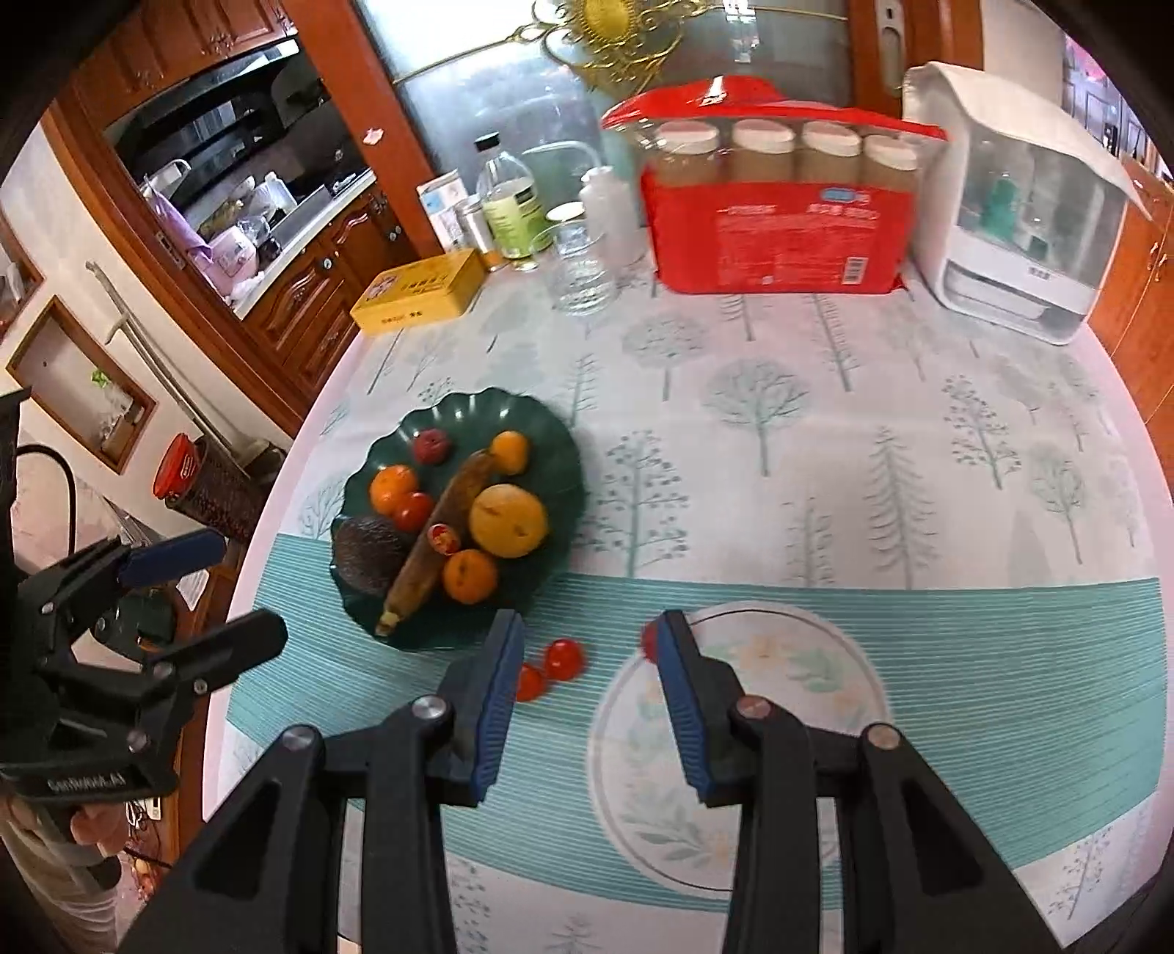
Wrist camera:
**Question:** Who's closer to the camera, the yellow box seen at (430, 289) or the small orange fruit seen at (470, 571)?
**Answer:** small orange fruit

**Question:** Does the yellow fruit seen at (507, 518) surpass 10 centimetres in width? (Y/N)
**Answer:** N.

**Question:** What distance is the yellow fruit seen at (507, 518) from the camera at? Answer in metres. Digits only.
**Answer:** 0.301

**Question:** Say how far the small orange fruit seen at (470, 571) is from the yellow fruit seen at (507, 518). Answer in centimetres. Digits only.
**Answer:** 4.7

